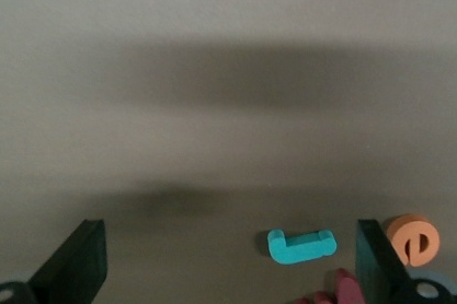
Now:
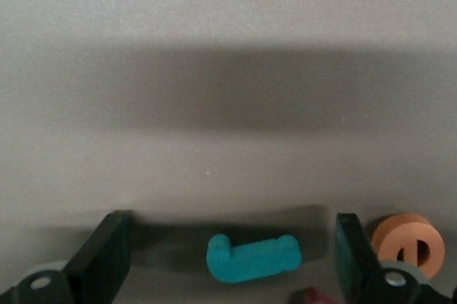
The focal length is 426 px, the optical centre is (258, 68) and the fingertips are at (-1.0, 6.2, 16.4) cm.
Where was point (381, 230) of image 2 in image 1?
[393, 227]
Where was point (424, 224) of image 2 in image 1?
[425, 222]
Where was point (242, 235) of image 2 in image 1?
[286, 225]
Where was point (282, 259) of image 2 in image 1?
[323, 248]
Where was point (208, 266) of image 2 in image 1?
[270, 250]
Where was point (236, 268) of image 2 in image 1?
[289, 253]
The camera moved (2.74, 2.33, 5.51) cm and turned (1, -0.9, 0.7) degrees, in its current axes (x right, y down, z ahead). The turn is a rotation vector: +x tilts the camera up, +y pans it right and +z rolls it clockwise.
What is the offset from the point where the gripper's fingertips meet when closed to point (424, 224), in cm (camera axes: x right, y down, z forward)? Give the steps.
Match in image 1: (425, 222)
Lens distortion: small
Corrected for the turn = (425, 222) rotated by (-1, 0.9, -0.7) degrees = (436, 229)
Parallax in x = 436 − 424 = 12 px
Pixels from centre = 436 − 258 = 178 px
Depth = (focal length × move right − pixels from centre × move ahead) ÷ parallax = (426 × 2.74 − 178 × 5.51) ÷ 12 = (1167.24 − 980.78) ÷ 12 = 186.46 ÷ 12 = 15.5 cm
Right of the camera = (x − centre x) × depth ÷ focal length = (424 − 258) × 15.5 ÷ 426 = 6.0 cm
Down from the camera = (y − centre y) × depth ÷ focal length = (224 − 68) × 15.5 ÷ 426 = 5.7 cm
From the fingertips = (right, down, depth) − fingertips = (6.0, 5.7, 15.5) − (-1.0, 6.2, 16.4) = (7.0, -0.5, -0.9) cm
Would closing now pinch that exact spot? no
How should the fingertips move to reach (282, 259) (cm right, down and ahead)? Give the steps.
Match in image 1: (323, 248)
Lens distortion: small
Corrected for the turn = (323, 248) rotated by (-1, 0.9, -0.7) degrees = (333, 256)
Parallax in x = 333 − 282 = 51 px
Pixels from centre = 333 − 258 = 75 px
Depth = (focal length × move right − pixels from centre × move ahead) ÷ parallax = (426 × 2.74 − 75 × 5.51) ÷ 51 = (1167.24 − 413.25) ÷ 51 = 753.99 ÷ 51 = 14.8 cm
Right of the camera = (x − centre x) × depth ÷ focal length = (282 − 258) × 14.8 ÷ 426 = 0.8 cm
Down from the camera = (y − centre y) × depth ÷ focal length = (259 − 68) × 14.8 ÷ 426 = 6.6 cm
From the fingertips = (right, down, depth) − fingertips = (0.8, 6.6, 14.8) − (-1.0, 6.2, 16.4) = (1.8, 0.4, -1.6) cm
Would closing now pinch that exact spot? yes
